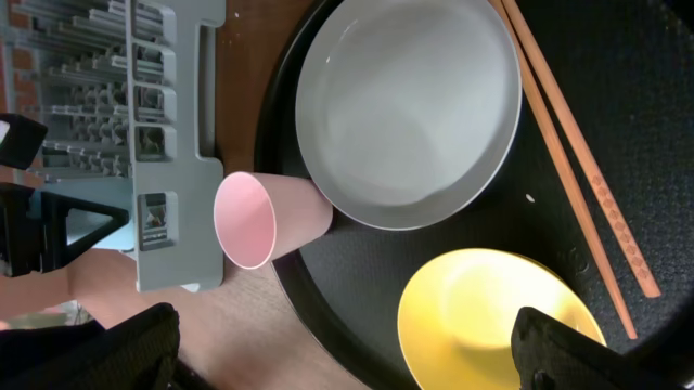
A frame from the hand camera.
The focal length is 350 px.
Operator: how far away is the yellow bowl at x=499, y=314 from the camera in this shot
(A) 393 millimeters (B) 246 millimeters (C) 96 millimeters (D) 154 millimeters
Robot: (B) 246 millimeters
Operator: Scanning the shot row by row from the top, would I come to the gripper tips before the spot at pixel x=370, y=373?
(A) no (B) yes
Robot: (B) yes
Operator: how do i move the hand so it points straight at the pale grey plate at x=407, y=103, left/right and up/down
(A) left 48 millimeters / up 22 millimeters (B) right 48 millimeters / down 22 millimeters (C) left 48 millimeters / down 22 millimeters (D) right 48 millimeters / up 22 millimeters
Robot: (D) right 48 millimeters / up 22 millimeters
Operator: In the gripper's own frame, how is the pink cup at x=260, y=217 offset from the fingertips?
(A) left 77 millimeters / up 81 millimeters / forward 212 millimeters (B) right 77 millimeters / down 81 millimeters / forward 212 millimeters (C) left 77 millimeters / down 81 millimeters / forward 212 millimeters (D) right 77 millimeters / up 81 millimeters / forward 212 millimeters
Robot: (C) left 77 millimeters / down 81 millimeters / forward 212 millimeters
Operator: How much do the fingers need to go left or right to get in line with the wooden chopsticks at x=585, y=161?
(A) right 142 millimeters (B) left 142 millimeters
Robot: (A) right 142 millimeters
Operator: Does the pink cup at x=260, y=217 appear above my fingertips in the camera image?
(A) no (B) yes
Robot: (B) yes
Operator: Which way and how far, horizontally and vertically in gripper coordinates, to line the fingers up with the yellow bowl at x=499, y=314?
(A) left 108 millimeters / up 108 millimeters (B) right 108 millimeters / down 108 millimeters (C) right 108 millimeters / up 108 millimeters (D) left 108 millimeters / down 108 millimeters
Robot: (B) right 108 millimeters / down 108 millimeters
